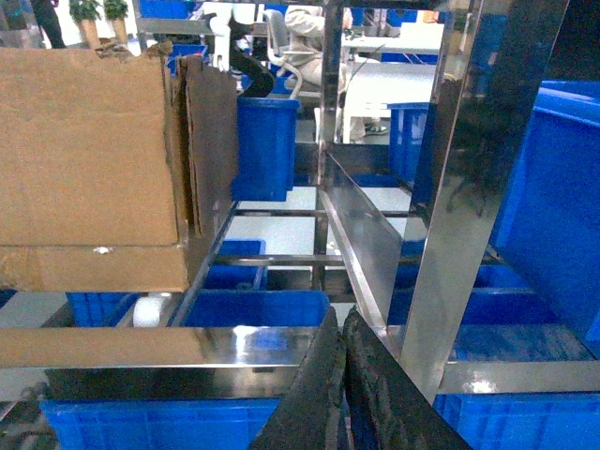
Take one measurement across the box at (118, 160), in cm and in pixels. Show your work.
True size: about 19.3 cm
Opposite edges: (118, 59), (118, 291)
Size in pixels = 291 - 59 = 232 px
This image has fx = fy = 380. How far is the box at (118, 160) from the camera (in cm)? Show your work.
Distance from the camera = focal length * true size / size in pixels = 380 * 19.3 / 232 = 31.6 cm
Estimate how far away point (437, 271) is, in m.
0.237
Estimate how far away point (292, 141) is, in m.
0.696
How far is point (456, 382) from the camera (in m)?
0.296
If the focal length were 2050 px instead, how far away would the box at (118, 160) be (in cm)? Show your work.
Distance from the camera = focal length * true size / size in pixels = 2050 * 19.3 / 232 = 170.5 cm
